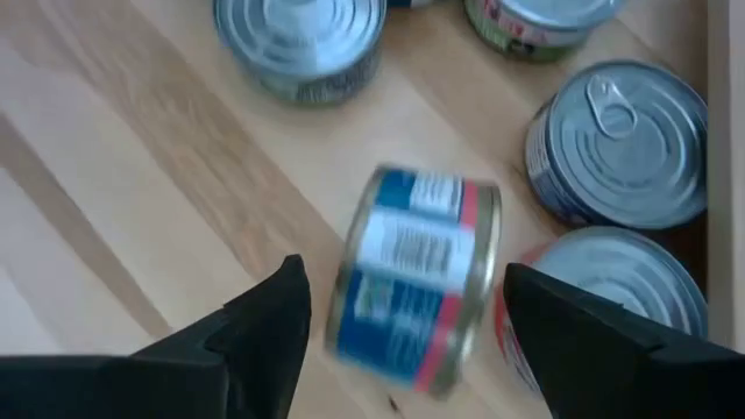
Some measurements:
(1) Would it be wrong to call the silver-lidded tin at [617, 141] the smaller one compared with the pull-tab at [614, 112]?
Options: yes | no
Solution: yes
(2) Gust hitting the silver-lidded tin at [617, 141] on its centre-facing side: would it move left or right in the photo?
Options: left | right
Solution: right
(3) Along a one-metre shelf, which could you line up more of, end to end: the pull-tab or the silver-lidded tin at [617, 141]?
Options: the silver-lidded tin | the pull-tab
Solution: the pull-tab
